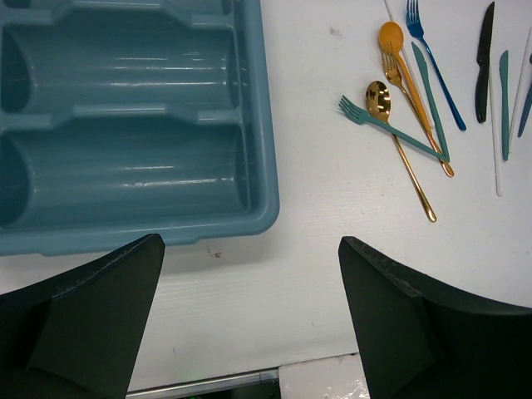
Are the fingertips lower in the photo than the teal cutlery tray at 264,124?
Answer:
Yes.
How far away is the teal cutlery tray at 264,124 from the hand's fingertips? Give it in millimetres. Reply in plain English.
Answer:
Measured from the fingertips, the teal cutlery tray at 264,124 is 203mm away.
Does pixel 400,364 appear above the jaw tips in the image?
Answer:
No.
